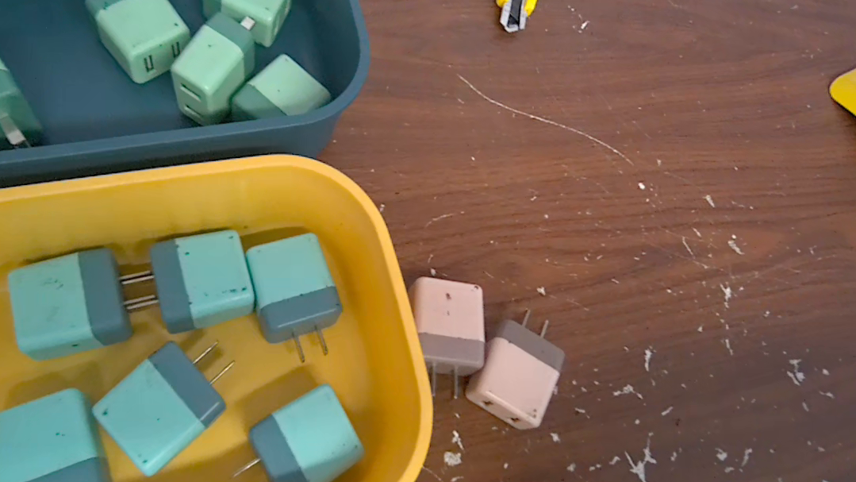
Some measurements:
How much jaw opening does the pale blue block at (312, 420) require? Use a full sentence.
Side to side, the width of the pale blue block at (312, 420) is about 3.0 cm.
Estimate how far from the lens the teal-blue plug at (47, 463) is. Use a full sentence.
Relative to the camera, the teal-blue plug at (47, 463) sits at a depth of 23.1 cm.
